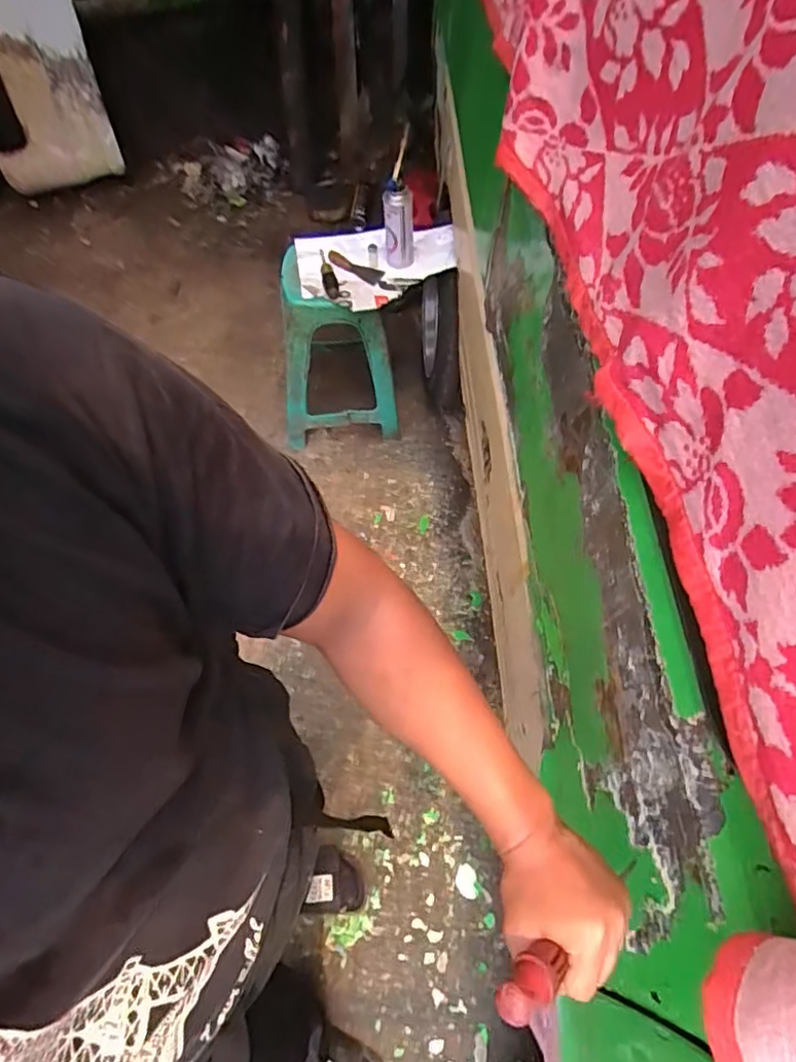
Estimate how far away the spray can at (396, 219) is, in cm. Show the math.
Endpoints: (396, 182), (399, 269)
True span ≈ 20.0 cm
Apparent span = sqrt((399 - 396)^2 + (269 - 182)^2) = 87 px
Focal length ≈ 580 px
Depth = focal length * true span / apparent span = 580 * 20.0 / 87 = 133.3 cm
